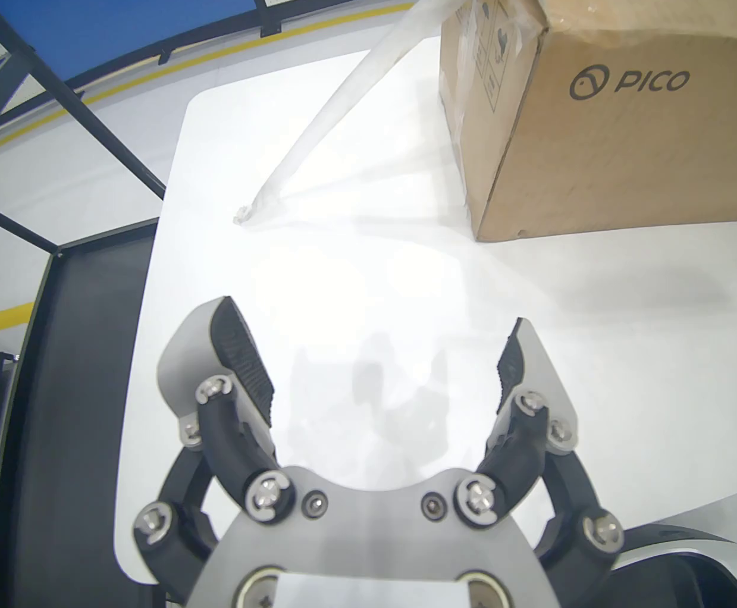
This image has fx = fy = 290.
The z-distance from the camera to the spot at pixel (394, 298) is 251 mm.
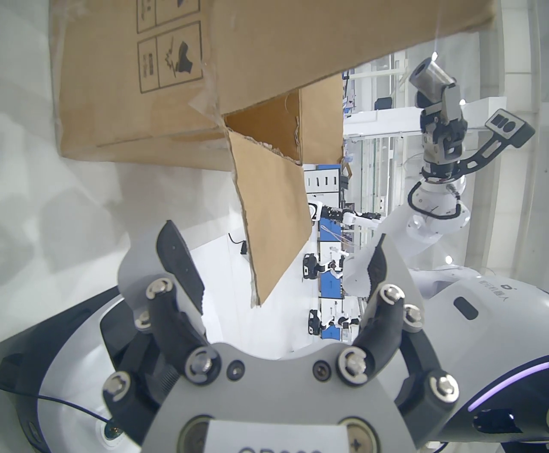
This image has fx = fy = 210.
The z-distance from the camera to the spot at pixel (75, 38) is 132 mm.
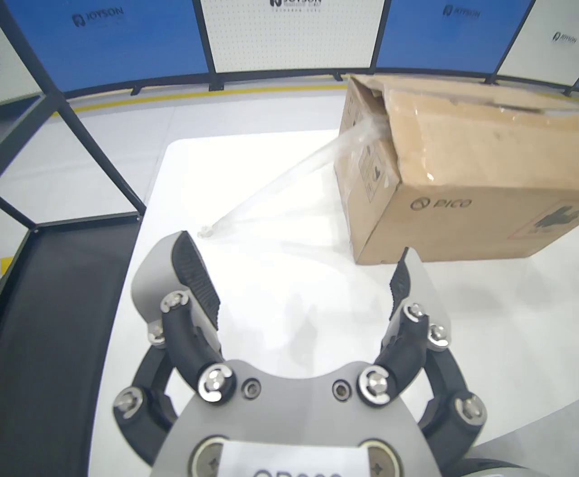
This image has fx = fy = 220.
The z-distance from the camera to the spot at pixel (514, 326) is 274 mm.
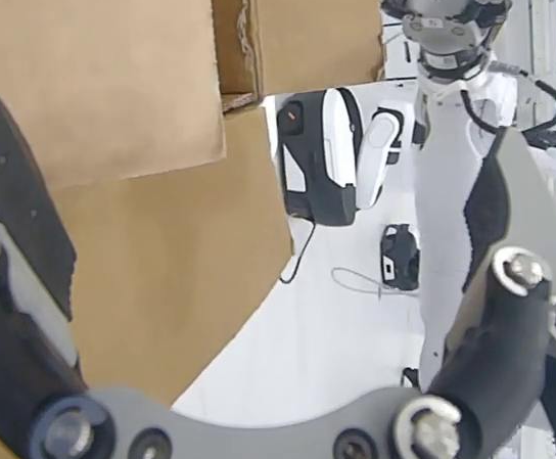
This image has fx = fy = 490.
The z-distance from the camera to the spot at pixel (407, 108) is 2304 mm.
